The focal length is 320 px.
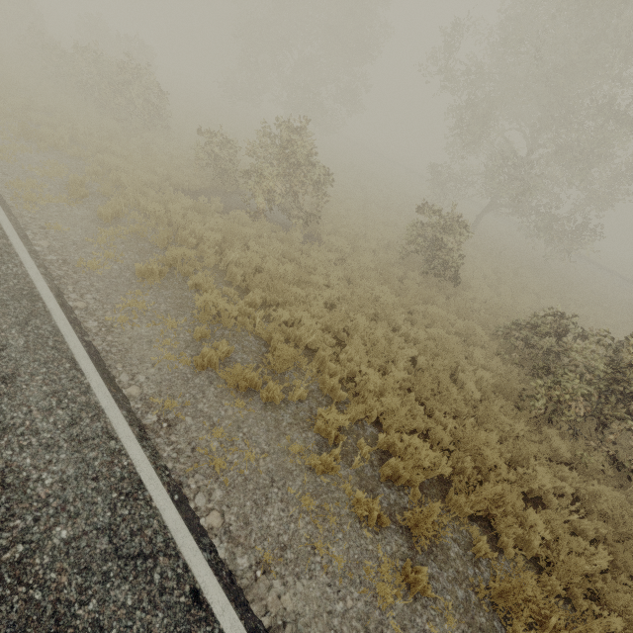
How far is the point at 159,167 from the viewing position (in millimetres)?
13086

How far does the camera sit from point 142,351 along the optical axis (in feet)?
18.6

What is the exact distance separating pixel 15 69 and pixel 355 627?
2708 cm

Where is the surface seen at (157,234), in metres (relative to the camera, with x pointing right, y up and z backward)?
(-4.13, 2.12, -8.23)

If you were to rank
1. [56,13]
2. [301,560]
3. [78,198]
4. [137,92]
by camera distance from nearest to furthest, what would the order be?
[301,560] → [78,198] → [137,92] → [56,13]

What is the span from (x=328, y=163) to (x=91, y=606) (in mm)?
29378

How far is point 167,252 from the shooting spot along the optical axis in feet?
26.3

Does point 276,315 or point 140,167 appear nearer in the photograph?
point 276,315

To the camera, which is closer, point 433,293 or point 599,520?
point 599,520

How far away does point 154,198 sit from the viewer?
34.7ft

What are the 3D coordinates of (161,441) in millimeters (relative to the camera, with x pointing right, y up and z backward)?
(-2210, -1787, -4520)

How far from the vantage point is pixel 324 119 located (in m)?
31.7

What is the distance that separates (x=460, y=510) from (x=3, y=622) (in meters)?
5.73

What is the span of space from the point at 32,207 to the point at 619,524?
14788 millimetres

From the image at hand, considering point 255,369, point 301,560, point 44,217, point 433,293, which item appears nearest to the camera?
point 301,560

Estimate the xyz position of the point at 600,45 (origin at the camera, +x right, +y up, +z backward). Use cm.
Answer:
(1457, 1386, -1622)

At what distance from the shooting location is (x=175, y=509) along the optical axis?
151 inches

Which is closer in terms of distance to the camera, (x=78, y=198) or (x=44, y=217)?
(x=44, y=217)

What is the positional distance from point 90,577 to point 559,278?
2643 centimetres

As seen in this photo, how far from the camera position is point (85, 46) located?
15797mm

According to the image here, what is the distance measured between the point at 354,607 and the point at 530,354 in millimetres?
9288
